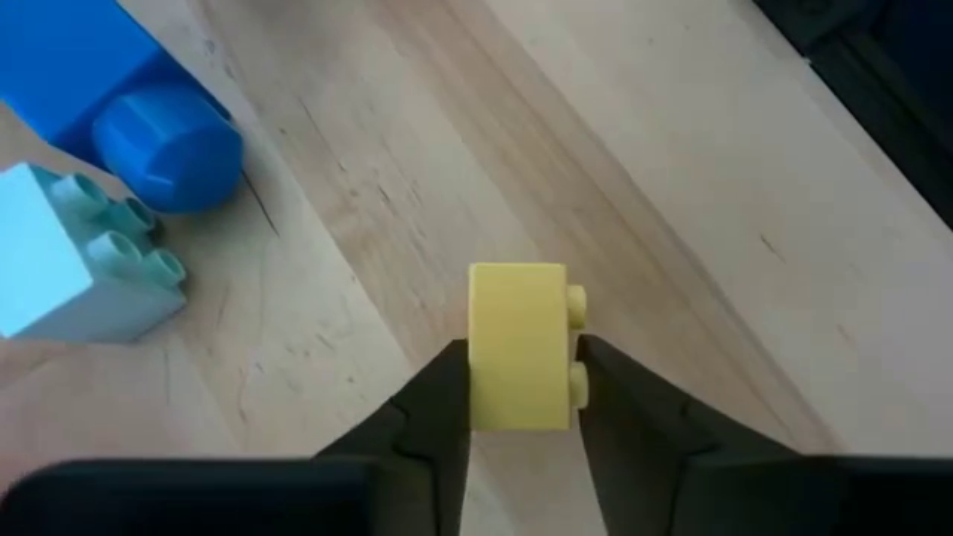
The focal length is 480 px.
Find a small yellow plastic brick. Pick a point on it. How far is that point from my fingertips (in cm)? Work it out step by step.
Where the fingertips would meet: pixel (525, 357), depth ≈ 11.0 cm
Small yellow plastic brick: pixel (520, 346), depth ≈ 9.2 cm
Ahead = object depth − fingertip depth = 9.2 − 11.0 = -1.8 cm
Right of the fingertips ≈ -0.3 cm
Down from the fingertips ≈ -0.5 cm
Distance = √(ahead² + right² + down²) = √((-1.8)² + (-0.3)² + (-0.5)²) = 1.9 cm
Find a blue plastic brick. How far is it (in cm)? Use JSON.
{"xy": [110, 103], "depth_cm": 10.2}
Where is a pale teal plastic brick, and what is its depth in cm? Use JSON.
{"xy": [73, 268], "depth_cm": 9.3}
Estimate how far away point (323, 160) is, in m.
0.131
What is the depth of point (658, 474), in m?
0.064
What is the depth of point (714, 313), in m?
0.124
